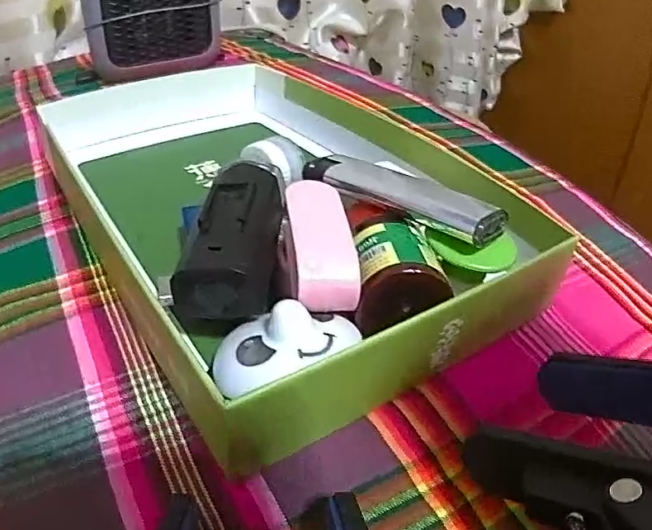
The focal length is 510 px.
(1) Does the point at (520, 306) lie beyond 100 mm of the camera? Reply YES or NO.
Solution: YES
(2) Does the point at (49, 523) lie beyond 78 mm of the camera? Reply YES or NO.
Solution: YES
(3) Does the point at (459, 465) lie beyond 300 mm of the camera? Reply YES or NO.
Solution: NO
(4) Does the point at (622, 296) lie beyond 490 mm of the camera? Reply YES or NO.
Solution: NO
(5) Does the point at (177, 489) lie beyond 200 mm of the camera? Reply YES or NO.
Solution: NO
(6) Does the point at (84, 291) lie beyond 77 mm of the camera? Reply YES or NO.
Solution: YES
